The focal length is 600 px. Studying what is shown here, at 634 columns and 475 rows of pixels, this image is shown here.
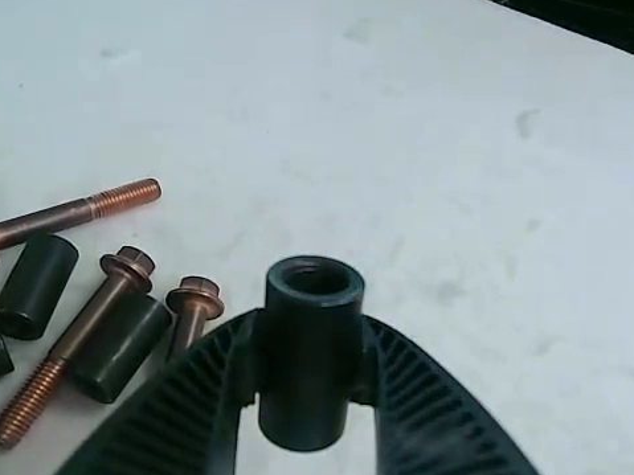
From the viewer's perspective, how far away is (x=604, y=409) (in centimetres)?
22.2

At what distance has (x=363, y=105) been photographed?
0.327 m

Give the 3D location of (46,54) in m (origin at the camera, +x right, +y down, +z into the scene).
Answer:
(-0.138, -0.093, 0.315)

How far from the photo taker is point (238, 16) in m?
0.367

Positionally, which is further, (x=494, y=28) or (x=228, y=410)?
(x=494, y=28)

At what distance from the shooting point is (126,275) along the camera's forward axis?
215 mm

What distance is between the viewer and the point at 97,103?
296 mm

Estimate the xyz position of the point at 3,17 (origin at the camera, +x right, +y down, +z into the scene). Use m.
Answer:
(-0.168, -0.118, 0.331)

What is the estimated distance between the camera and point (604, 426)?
21.7cm

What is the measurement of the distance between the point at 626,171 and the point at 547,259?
0.309 feet

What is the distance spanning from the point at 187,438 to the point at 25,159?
8.34 inches

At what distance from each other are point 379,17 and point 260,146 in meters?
0.156

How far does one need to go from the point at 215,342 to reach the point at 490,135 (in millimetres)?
245

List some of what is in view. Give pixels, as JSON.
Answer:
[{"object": "black sleeve", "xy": [313, 295]}]

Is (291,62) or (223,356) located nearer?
(223,356)

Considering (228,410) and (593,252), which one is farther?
(593,252)

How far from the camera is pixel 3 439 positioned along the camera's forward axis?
0.178 metres

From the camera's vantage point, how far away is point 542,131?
334mm
